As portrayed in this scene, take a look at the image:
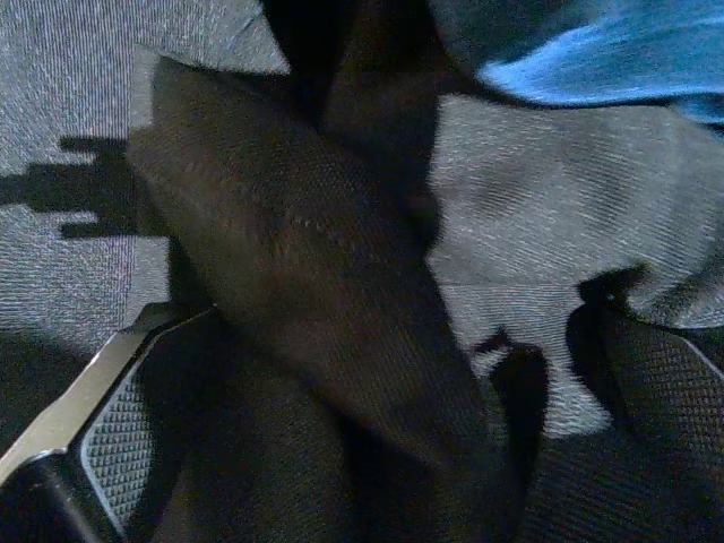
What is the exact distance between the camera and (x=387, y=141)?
103 mm

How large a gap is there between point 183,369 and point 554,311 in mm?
85

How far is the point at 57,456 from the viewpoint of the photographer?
6.2 centimetres

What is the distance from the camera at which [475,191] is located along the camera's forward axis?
9.9cm

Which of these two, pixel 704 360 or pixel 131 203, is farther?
pixel 131 203

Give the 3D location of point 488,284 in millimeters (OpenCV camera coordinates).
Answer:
(30, 2, 104)

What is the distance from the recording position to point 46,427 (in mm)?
65

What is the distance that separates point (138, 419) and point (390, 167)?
73mm

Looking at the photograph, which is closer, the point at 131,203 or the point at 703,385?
the point at 703,385

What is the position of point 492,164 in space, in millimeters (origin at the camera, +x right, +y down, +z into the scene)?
(30, -25, 99)

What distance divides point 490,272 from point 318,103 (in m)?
0.058

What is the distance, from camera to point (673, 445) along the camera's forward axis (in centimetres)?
8.4

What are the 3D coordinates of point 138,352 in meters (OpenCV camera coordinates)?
(-0.042, 0.015, 0.084)

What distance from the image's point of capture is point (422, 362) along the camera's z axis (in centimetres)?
8.5

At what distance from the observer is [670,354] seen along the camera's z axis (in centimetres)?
8.5

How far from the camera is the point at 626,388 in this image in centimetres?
9.6

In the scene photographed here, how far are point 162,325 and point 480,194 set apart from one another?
2.93 inches

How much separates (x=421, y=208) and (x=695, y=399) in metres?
0.064

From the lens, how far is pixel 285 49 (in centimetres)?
10.7
